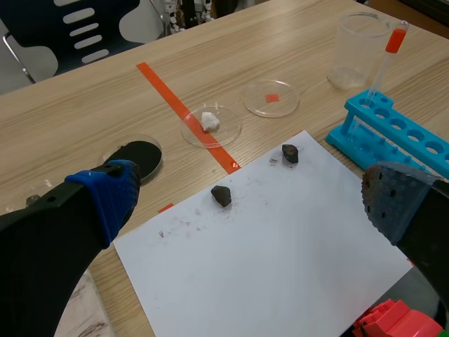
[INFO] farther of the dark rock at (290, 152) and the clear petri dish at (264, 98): clear petri dish
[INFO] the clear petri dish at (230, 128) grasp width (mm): 91
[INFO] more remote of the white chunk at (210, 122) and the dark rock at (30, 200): white chunk
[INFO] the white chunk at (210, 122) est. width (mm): 26
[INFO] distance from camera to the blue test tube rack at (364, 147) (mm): 368
